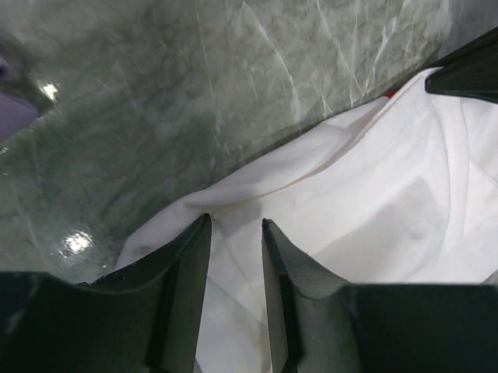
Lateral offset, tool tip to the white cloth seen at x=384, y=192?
9.9 centimeters to the right

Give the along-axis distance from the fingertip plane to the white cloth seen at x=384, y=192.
5.0 centimeters

